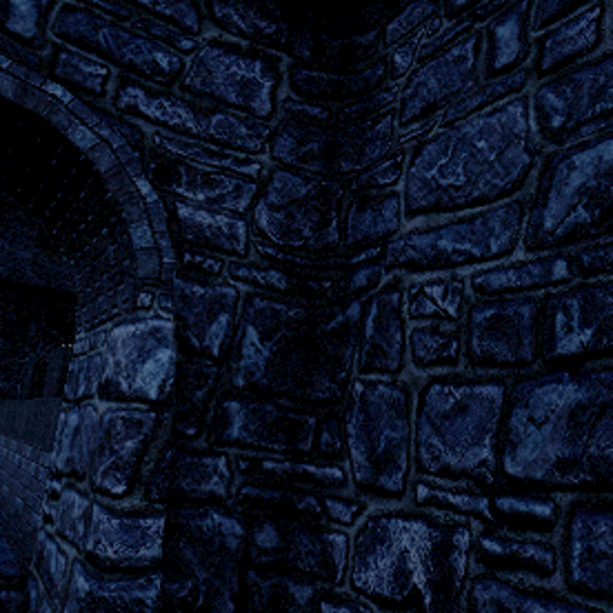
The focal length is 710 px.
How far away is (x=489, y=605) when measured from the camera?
3834 millimetres

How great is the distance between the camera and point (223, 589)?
541 cm

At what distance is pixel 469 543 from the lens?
4.05 m

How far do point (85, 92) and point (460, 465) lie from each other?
3810 millimetres

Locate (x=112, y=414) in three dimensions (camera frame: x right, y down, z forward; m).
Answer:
(-1.43, 0.78, 5.11)

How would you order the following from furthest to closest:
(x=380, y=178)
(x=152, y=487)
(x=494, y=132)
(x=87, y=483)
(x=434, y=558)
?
(x=380, y=178)
(x=87, y=483)
(x=152, y=487)
(x=494, y=132)
(x=434, y=558)

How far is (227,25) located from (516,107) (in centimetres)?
276

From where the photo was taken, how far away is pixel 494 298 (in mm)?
4291

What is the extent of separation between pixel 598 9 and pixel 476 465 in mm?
2646

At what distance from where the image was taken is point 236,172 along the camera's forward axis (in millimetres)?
5890

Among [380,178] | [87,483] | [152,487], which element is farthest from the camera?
[380,178]

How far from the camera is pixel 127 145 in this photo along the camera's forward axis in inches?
214

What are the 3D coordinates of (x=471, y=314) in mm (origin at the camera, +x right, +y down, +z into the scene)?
(999, 47, 4431)

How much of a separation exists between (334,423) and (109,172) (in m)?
2.56

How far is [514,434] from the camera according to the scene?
394 cm

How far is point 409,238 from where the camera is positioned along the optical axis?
5.17m

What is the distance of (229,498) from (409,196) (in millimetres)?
2687

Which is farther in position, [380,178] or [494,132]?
[380,178]

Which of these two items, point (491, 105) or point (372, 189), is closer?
point (491, 105)

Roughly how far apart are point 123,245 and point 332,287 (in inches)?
67.8

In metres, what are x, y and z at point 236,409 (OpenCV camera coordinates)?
(-0.57, 0.82, 5.64)

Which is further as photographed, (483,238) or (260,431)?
(260,431)

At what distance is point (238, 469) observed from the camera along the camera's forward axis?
559cm
